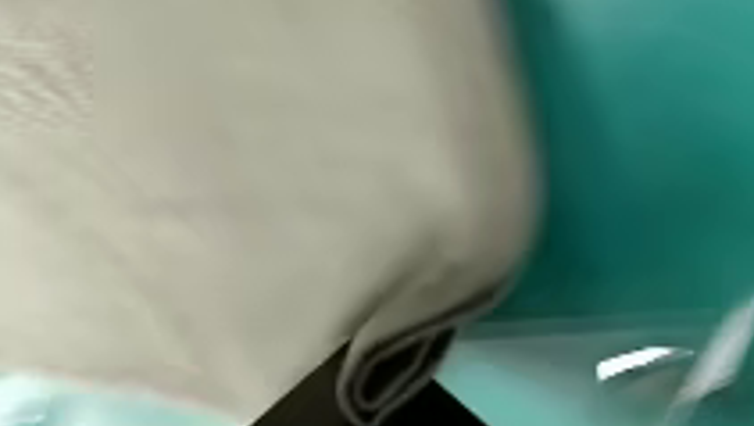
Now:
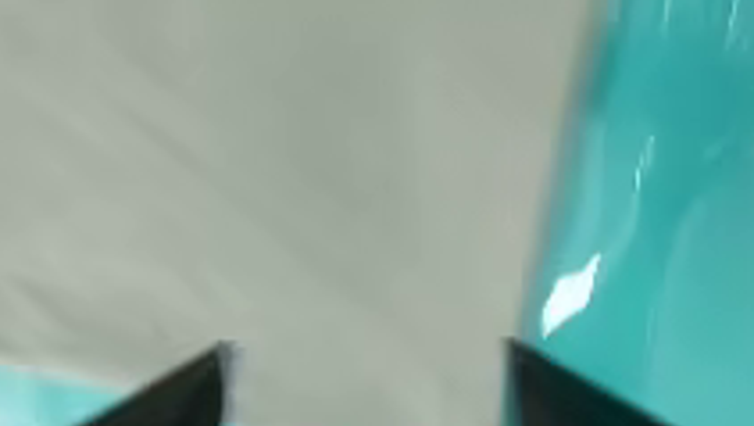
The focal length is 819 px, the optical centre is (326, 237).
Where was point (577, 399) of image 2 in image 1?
on the gripper
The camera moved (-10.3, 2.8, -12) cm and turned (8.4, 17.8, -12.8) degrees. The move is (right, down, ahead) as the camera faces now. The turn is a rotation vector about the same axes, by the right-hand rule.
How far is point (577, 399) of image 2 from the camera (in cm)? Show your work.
Match in image 1: it moves with the camera, so can't triangulate
Depth by eye ≈ 13.3 cm
